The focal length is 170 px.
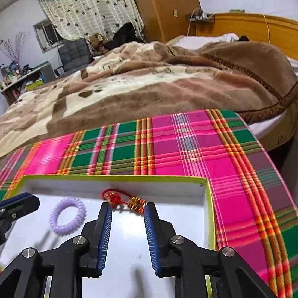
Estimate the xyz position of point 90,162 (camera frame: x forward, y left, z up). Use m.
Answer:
(0.270, 0.099, -0.022)

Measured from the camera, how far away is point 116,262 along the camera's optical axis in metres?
0.139

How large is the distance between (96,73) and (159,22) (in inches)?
42.21

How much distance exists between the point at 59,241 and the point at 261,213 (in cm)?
24.5

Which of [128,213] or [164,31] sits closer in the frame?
[128,213]

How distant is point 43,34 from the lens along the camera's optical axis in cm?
175.3

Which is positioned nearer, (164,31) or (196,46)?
(196,46)

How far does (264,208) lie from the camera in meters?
0.157

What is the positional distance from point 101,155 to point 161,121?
0.435 ft

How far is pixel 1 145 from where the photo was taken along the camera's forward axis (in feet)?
1.744

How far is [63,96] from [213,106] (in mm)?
724

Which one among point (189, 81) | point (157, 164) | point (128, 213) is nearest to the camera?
point (128, 213)

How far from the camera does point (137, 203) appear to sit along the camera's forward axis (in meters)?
0.183

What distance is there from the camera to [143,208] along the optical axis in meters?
0.179

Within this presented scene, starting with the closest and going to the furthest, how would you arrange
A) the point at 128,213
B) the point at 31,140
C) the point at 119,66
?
1. the point at 128,213
2. the point at 31,140
3. the point at 119,66

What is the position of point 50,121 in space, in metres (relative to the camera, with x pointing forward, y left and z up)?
(0.587, 0.392, 0.118)

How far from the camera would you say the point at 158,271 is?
62mm

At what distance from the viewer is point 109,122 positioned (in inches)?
19.43

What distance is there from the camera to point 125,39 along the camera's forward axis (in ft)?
6.412

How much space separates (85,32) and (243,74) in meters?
2.283

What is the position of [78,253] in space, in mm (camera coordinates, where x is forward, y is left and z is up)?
(63, 32, -49)

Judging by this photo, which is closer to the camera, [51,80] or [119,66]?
[119,66]

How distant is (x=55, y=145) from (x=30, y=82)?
223.2 centimetres
